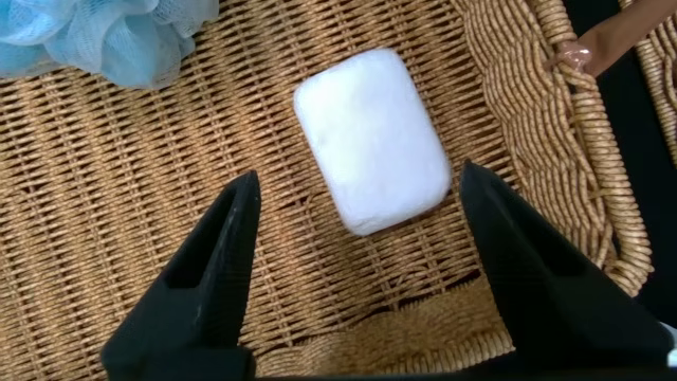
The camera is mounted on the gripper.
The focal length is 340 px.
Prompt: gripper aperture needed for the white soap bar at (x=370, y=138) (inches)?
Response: approximately 2.2 inches

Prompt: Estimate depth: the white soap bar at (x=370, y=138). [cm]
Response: approximately 15.8 centimetres

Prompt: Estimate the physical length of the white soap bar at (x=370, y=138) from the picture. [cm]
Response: approximately 8.0 centimetres

